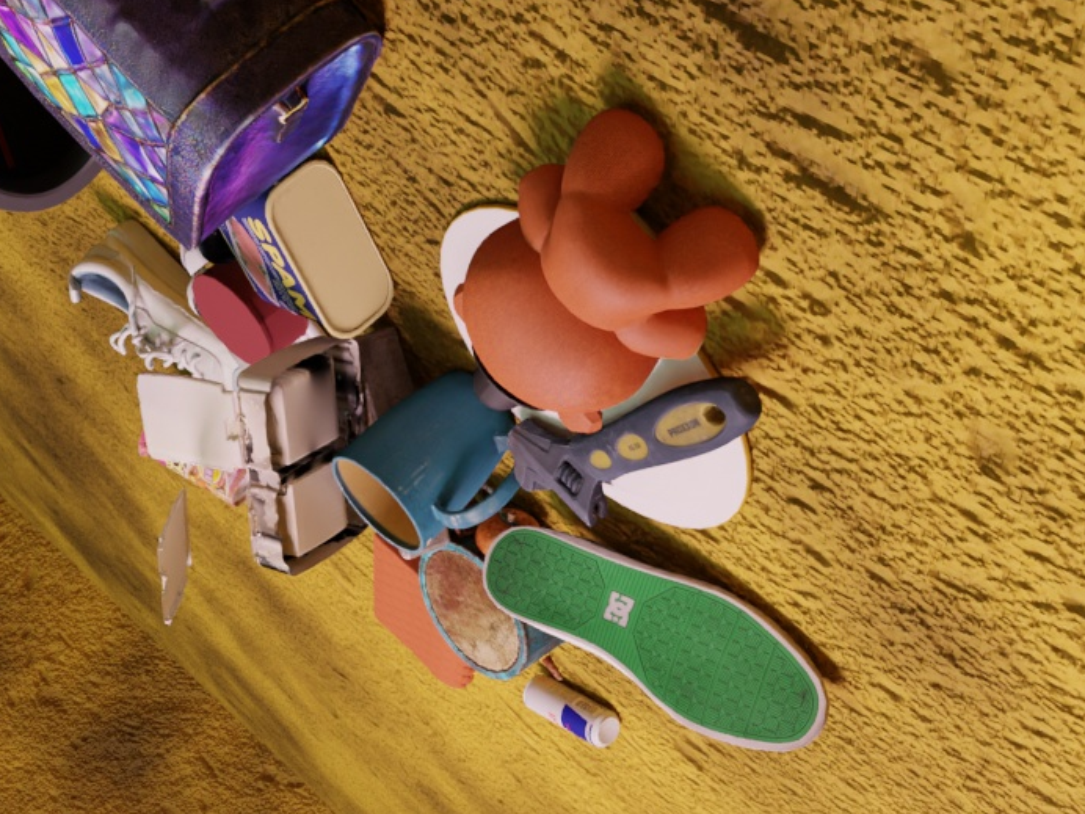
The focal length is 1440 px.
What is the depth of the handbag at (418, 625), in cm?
123.7
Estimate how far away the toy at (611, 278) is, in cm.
67.0
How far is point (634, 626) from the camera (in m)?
0.872
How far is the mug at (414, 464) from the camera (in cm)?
93.1
